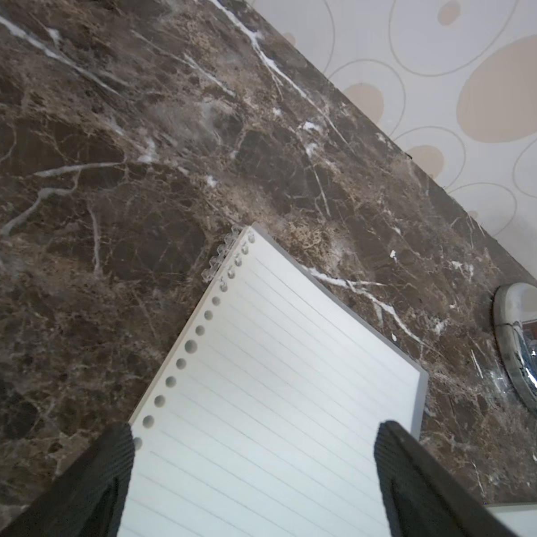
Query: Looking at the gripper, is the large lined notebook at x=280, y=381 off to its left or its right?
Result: right
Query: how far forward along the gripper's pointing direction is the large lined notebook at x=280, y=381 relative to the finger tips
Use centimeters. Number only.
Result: 7.5
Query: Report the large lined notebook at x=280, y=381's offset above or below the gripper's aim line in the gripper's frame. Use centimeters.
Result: down by 5.5
